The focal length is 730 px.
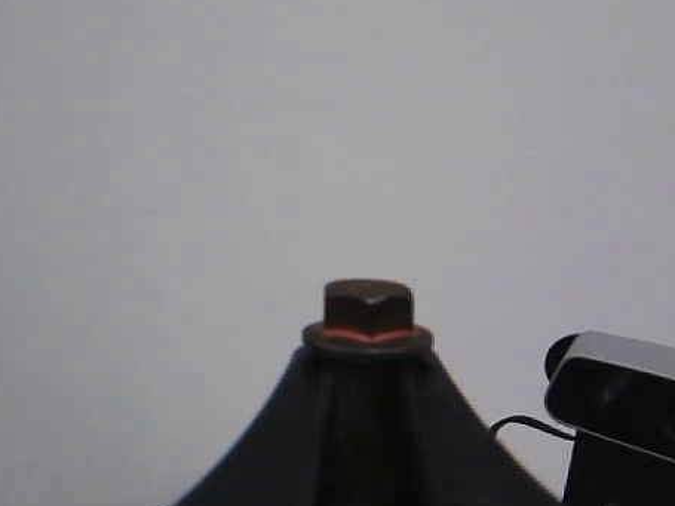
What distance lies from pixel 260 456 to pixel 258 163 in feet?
1.98

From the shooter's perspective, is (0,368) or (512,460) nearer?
(512,460)

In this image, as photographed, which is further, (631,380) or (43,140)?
(43,140)

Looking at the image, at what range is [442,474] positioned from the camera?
82mm

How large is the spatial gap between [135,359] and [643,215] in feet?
1.67

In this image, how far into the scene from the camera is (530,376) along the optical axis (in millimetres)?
636

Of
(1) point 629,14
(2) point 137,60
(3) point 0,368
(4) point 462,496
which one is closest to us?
(4) point 462,496

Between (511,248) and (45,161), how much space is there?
47.4 cm

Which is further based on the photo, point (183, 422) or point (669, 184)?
point (183, 422)

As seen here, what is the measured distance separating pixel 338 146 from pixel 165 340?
275 mm

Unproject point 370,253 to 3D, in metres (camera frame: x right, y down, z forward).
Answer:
(0.029, 0.000, 0.659)

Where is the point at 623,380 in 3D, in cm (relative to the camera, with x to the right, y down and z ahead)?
(7.7, 3.4, 20.0)

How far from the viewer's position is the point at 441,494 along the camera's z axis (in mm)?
78

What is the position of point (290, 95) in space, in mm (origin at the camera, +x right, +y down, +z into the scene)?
(-43, -141, 649)

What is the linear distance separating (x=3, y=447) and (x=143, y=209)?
13.48 inches

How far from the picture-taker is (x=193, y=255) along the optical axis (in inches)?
28.38

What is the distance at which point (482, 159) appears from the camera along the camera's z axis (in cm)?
60.5

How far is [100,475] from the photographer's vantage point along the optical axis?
81.9cm

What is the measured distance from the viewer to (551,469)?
0.66 meters

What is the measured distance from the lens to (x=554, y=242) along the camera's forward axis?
1.975 ft

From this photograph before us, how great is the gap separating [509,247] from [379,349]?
526 mm

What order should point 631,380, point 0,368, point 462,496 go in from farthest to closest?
point 0,368
point 631,380
point 462,496

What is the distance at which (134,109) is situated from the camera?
70.5 cm
